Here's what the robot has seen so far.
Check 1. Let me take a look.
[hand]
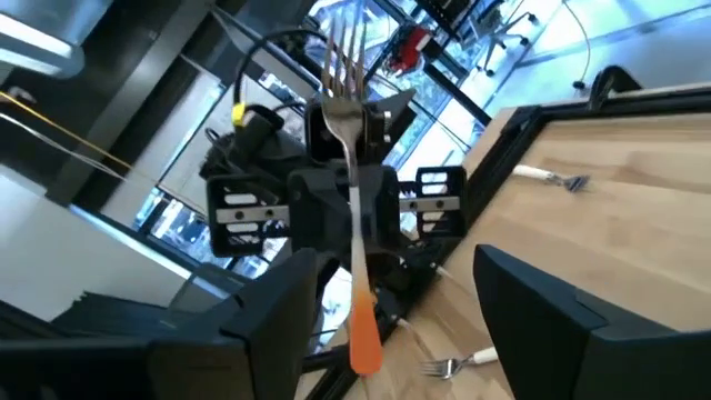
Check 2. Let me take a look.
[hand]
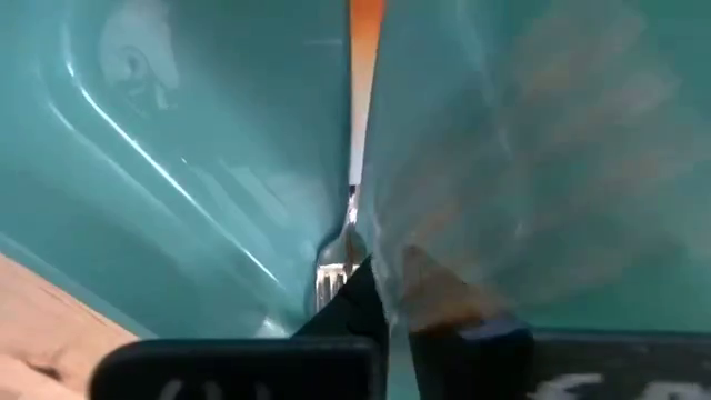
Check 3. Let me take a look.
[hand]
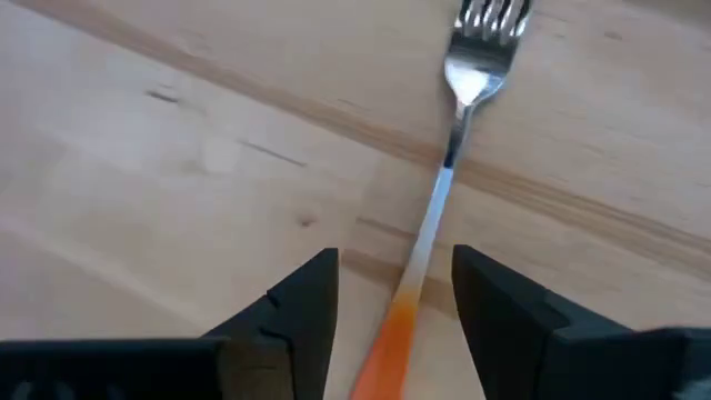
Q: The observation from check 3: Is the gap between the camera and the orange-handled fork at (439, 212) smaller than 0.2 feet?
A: nope
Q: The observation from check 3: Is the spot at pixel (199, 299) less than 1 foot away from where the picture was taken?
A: yep
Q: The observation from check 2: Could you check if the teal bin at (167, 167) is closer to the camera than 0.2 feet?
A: nope
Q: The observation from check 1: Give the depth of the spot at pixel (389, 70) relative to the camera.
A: 9 feet, roughly.
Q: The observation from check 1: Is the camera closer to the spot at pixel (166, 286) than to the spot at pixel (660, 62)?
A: nope
